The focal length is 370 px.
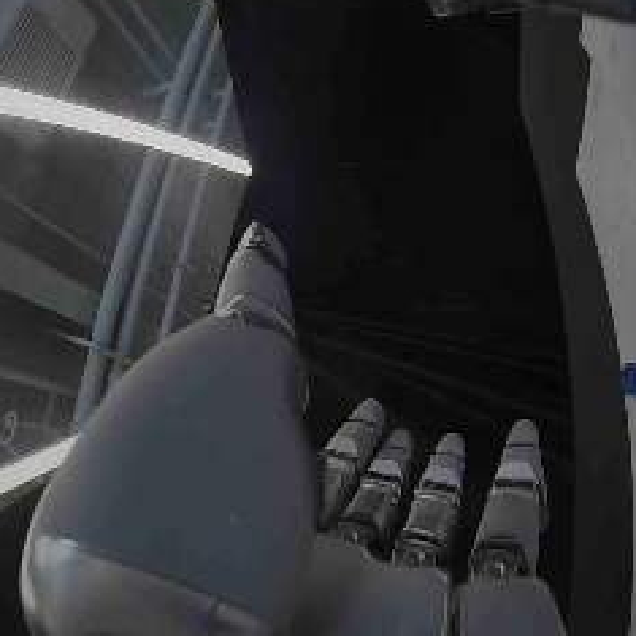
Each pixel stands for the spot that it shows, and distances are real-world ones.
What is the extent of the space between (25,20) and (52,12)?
0.19 m

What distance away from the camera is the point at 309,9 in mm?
1127

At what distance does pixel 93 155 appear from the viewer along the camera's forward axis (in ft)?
6.17

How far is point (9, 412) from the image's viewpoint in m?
1.62

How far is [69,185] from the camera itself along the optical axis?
1.78 metres

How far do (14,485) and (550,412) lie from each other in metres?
1.90

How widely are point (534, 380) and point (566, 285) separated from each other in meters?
0.72

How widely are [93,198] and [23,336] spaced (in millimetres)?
814

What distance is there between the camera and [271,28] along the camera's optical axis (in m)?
1.25

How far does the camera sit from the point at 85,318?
6.551ft

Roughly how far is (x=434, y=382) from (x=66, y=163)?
84.07 inches

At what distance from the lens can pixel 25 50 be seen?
138.3cm

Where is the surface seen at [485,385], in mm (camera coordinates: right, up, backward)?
(488, -154, -1005)

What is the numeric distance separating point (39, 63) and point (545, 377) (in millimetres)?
2614

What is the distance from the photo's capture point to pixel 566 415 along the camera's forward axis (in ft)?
2.80

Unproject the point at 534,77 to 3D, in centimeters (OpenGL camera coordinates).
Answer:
(32.7, 27.6, -45.0)

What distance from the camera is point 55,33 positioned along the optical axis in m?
1.52

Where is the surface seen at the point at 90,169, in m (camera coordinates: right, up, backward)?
(-1.377, 0.749, -1.882)
